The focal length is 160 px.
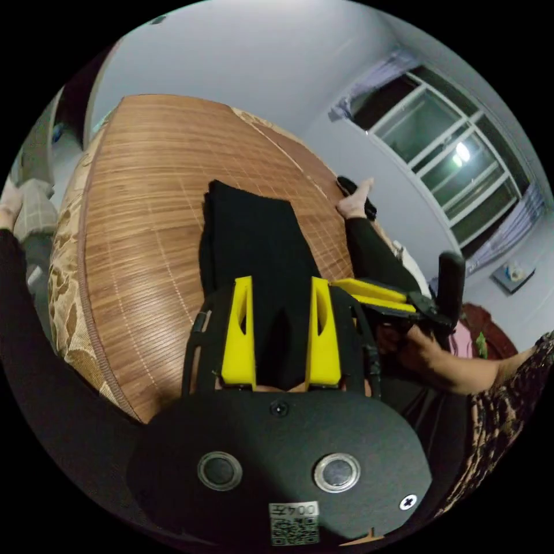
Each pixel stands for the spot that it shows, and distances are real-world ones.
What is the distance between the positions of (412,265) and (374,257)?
1.201 feet

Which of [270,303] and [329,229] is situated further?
[329,229]

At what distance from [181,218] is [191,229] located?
0.029 meters

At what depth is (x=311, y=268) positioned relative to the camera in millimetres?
348

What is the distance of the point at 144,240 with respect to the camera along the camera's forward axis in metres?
0.177

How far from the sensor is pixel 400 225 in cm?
167.3

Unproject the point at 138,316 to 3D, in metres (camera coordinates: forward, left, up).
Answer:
(0.140, 0.157, -0.038)

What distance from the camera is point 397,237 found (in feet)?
5.742

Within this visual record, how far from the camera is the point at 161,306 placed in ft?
0.529

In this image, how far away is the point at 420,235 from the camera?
1538 millimetres

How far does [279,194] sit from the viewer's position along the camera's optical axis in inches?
17.81

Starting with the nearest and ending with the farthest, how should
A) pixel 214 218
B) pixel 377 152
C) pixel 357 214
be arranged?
1. pixel 214 218
2. pixel 357 214
3. pixel 377 152

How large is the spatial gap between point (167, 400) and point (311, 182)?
877 mm

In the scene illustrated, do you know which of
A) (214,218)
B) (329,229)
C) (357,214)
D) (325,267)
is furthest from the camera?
(357,214)

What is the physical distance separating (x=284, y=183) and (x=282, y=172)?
0.287 ft

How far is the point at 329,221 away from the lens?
576mm

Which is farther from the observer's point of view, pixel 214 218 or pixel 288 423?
pixel 214 218

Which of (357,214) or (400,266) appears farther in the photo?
(357,214)

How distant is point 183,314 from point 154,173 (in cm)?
29.6

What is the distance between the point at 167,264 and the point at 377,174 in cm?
246.5

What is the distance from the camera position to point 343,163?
1.851 meters

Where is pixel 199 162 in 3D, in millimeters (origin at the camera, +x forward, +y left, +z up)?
(320, 201, 306)

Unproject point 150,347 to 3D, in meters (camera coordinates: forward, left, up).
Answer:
(0.135, 0.138, -0.070)
